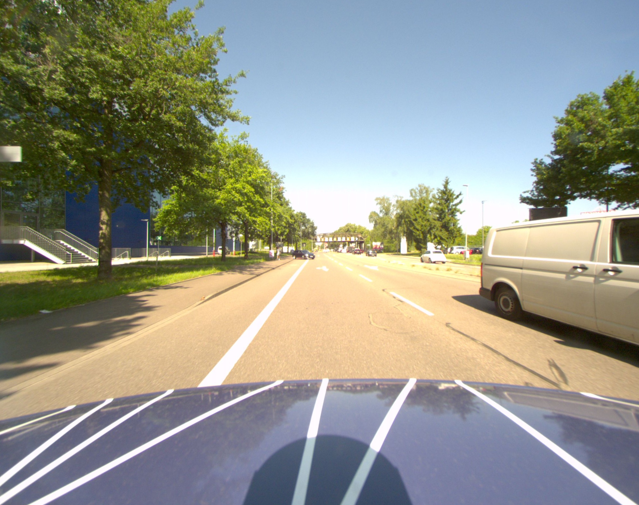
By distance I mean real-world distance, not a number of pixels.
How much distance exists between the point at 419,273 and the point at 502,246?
1038 cm

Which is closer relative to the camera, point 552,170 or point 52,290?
point 52,290

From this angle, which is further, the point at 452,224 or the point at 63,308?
the point at 452,224

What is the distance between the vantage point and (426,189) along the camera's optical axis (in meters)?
55.9

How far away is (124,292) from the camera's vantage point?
8.59 metres

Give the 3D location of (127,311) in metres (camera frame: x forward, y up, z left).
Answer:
(6.84, -1.52, 4.94)

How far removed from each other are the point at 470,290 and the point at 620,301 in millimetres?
3094

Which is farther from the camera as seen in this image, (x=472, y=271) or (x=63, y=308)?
(x=63, y=308)

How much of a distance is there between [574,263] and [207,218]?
2400 centimetres

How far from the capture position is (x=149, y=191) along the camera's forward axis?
624 inches

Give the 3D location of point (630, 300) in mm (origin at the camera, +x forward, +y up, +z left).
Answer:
(2990, -571, -3716)

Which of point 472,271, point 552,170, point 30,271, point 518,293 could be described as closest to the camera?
point 518,293

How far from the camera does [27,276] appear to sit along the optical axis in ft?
44.5

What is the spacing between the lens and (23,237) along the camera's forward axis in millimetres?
20229

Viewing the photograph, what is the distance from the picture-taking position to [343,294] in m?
9.22

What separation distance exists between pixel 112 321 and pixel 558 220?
26.6 m

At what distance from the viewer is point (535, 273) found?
4289mm

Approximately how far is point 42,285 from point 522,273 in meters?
17.9

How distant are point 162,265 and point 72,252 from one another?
25.7ft

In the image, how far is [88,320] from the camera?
5997 mm

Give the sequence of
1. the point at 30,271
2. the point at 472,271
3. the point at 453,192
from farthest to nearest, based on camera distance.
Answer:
the point at 453,192 > the point at 30,271 > the point at 472,271

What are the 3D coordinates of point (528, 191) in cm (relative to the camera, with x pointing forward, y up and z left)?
(2046, 495, -1702)

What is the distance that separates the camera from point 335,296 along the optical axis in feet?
29.0
